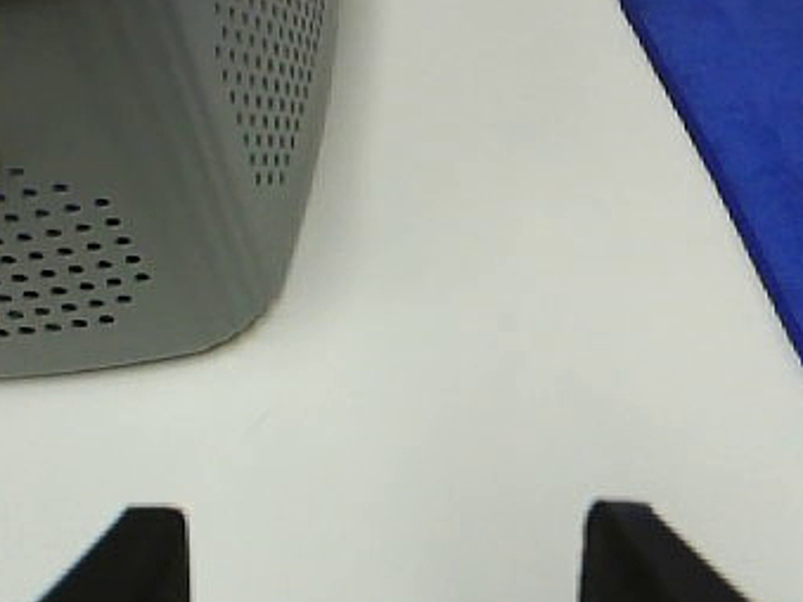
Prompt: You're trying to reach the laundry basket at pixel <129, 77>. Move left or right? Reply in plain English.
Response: The laundry basket at pixel <129, 77> lies to the gripper's left.

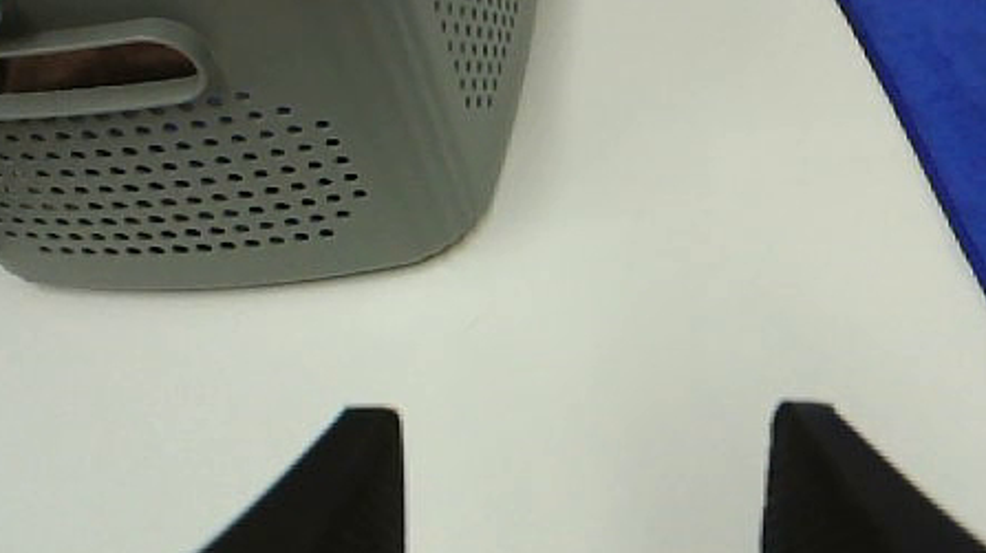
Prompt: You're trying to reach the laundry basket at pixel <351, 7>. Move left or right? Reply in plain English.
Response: The laundry basket at pixel <351, 7> lies to the gripper's left.

